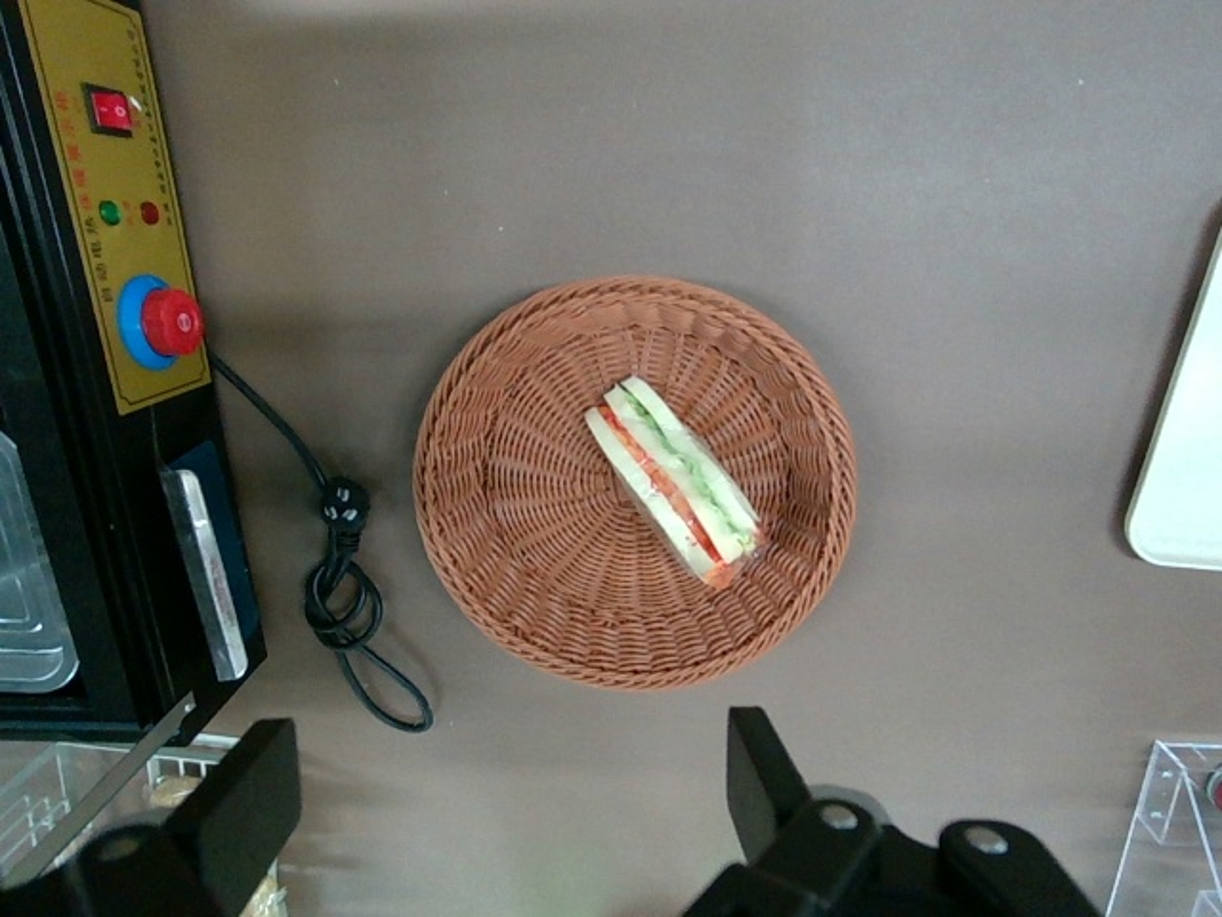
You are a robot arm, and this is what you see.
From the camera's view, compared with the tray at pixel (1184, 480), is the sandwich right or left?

left

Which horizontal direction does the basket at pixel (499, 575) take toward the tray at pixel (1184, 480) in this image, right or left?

right

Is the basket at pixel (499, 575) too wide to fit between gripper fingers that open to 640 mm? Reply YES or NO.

NO

